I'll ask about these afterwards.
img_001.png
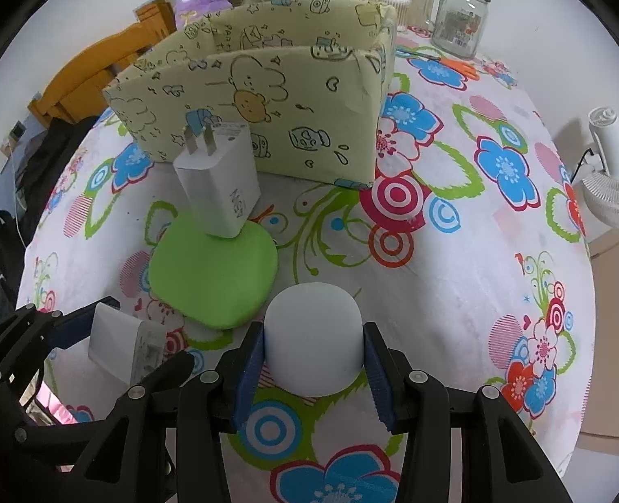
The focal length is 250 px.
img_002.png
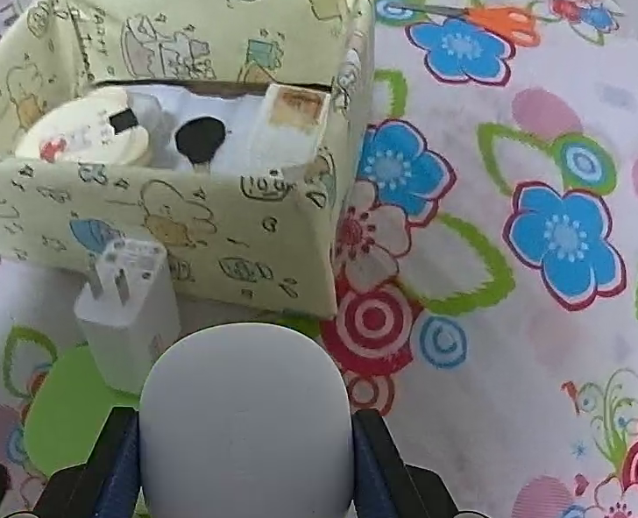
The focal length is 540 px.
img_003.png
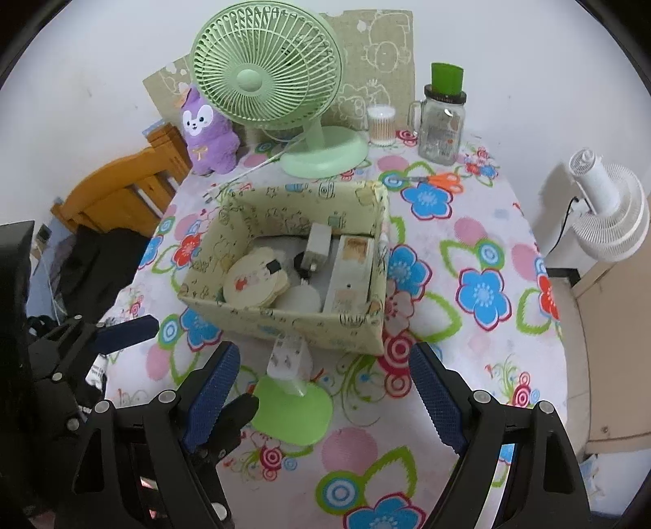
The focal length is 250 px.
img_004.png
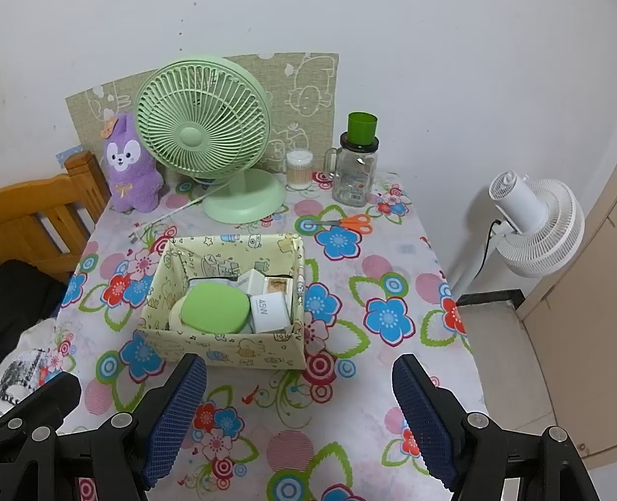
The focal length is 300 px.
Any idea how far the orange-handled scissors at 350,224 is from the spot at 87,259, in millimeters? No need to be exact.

544 mm.

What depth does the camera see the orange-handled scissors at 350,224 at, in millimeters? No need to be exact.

577 mm.

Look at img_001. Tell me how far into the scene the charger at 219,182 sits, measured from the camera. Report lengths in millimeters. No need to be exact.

116 mm.

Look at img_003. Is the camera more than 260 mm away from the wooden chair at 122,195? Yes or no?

Yes.

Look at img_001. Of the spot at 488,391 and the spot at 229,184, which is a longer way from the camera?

The spot at 229,184.

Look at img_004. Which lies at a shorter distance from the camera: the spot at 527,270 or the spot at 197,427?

The spot at 197,427.

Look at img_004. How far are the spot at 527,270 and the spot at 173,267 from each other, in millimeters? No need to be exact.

780 mm.

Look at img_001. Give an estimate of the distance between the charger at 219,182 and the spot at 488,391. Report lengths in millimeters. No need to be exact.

144 mm.

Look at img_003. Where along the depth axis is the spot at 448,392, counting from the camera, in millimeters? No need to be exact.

74 mm.

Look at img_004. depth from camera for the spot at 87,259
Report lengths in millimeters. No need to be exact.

505 mm.

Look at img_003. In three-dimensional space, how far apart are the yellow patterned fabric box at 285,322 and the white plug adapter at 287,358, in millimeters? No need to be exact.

40 mm.

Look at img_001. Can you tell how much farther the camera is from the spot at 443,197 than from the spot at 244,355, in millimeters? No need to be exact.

74 mm.

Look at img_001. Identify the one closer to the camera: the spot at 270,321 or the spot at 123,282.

The spot at 270,321.

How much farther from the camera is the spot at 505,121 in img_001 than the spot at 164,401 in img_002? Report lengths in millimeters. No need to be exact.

88 mm.

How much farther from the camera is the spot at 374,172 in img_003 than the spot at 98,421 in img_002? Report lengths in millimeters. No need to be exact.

172 mm.

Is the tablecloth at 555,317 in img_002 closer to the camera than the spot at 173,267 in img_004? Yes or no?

Yes.

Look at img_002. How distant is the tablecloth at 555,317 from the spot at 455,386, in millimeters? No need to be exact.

70 mm.

